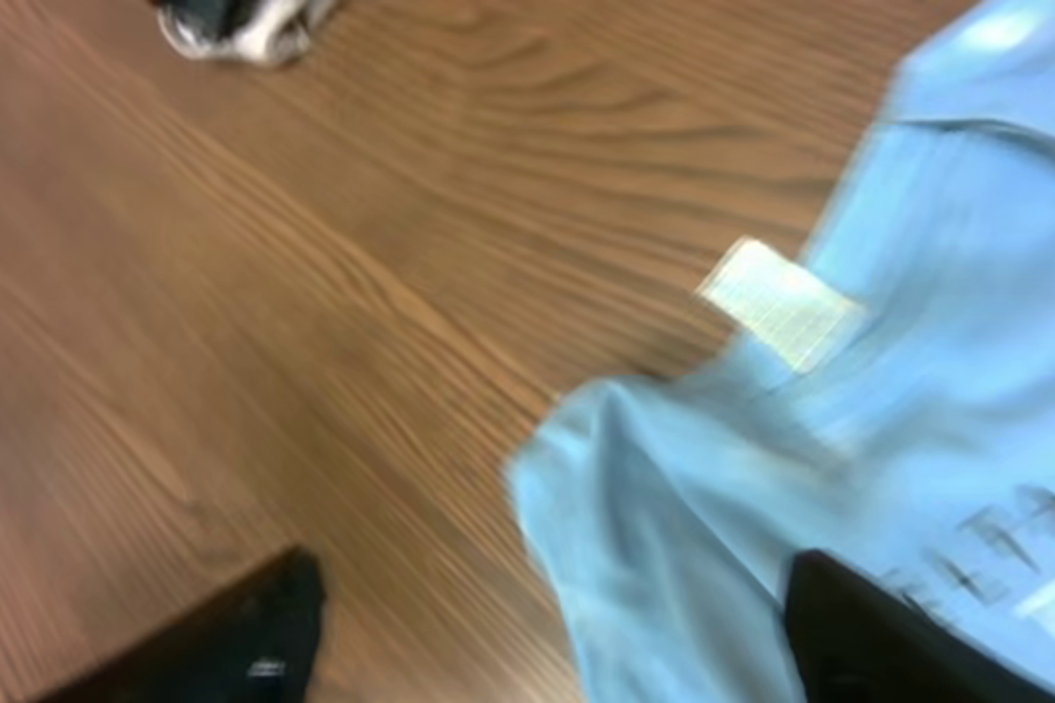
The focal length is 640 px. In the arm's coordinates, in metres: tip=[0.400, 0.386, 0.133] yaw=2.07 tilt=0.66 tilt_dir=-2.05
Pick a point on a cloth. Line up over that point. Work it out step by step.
Cloth: at (960, 459)
Spot straight below the gripper: (709, 488)
Error right in the image: about 0.075 m
Error up in the image: about 0.013 m
Image right, in the arm's axes = (cos(yaw), sin(yaw)) = (cos(2.07), sin(2.07)) = (-0.479, 0.878)
Image up, in the arm's axes = (-sin(yaw), cos(yaw)) = (-0.878, -0.479)
Move = error right * image right + error up * image up = 0.075 * (-0.479, 0.878) + 0.013 * (-0.878, -0.479) = (-0.047, 0.060) m
Target = tip + move = (0.400, 0.386) + (-0.047, 0.060) = (0.353, 0.446) m
Length of the move = sqrt((-0.047)^2 + 0.060^2) = 0.076 m
Lined up before the move (within 0.02 m)? 0.076 >= 0.02, so no
